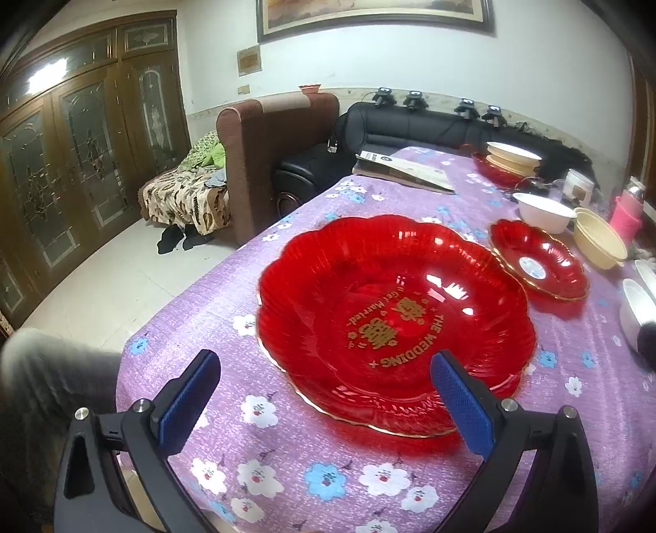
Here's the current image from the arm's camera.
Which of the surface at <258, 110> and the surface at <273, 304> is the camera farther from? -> The surface at <258, 110>.
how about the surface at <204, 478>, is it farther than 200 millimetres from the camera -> No.
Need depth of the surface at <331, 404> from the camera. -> Roughly 110 millimetres.
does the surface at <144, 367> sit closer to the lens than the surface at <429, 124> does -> Yes.
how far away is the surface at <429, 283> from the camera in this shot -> Roughly 218 millimetres.
